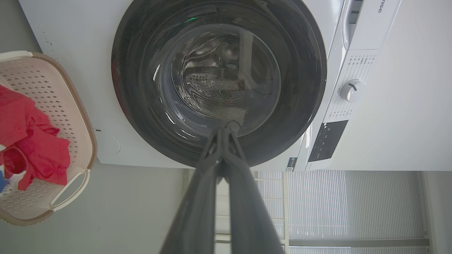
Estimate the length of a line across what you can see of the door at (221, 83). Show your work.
Actual span ≈ 49.6 cm
Edges: (113, 83), (325, 83)
Apparent span = 325 − 113 = 212 px
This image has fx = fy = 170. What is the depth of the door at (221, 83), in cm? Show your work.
Distance from the camera = focal length × actual span / apparent span = 170 × 49.6 / 212 = 39.8 cm
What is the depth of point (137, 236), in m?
0.943
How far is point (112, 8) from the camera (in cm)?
35.8
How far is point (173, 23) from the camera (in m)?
0.355
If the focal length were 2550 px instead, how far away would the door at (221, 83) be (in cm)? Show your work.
Distance from the camera = focal length × actual span / apparent span = 2550 × 49.6 / 212 = 596.6 cm
